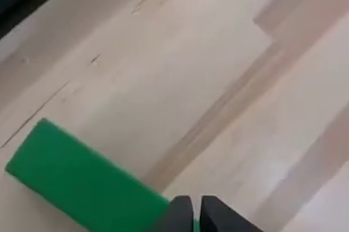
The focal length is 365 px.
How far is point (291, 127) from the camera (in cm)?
14.8
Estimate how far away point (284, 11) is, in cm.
15.7
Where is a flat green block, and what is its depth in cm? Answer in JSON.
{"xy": [90, 186], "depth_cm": 12.6}
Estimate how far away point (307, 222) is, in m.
0.14
